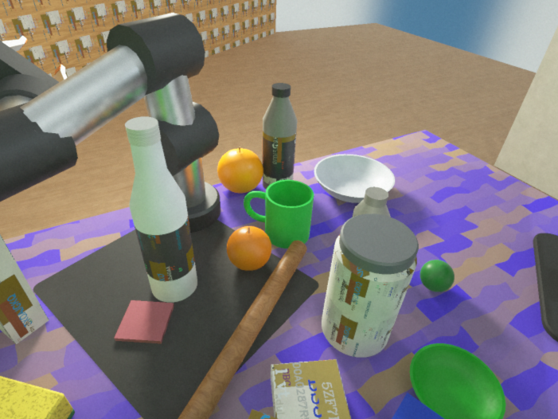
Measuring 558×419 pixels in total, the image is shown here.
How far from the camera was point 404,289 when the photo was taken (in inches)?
14.11

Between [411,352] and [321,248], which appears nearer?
[411,352]

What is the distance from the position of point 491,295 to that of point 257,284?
0.317m

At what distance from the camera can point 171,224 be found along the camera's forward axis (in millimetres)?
399

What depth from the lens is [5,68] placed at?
0.445m

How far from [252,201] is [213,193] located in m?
0.076

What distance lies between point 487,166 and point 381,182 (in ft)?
0.872

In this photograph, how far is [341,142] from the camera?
8.596 ft

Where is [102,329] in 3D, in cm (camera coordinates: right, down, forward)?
(-20.9, 14.2, 43.6)

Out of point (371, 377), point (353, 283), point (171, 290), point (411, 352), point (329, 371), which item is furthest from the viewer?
point (171, 290)

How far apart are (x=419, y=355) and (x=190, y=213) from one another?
0.361 metres

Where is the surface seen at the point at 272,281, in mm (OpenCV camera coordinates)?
(-8, 92, 472)

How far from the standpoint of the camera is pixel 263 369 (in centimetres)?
40.5

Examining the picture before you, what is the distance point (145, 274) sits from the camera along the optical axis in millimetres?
506

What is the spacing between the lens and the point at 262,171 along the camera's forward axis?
0.647 meters

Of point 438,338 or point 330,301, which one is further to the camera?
point 438,338

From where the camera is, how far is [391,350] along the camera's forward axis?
16.88 inches
